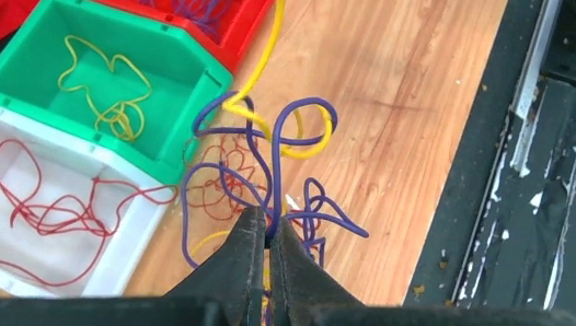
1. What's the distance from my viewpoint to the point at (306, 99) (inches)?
17.2 inches.
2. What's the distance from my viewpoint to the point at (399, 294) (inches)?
15.2 inches.
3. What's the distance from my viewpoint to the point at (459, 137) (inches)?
17.3 inches.
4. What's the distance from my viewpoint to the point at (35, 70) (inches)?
16.6 inches.
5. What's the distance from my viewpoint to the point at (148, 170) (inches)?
14.7 inches.
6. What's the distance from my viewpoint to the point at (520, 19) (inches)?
19.4 inches.
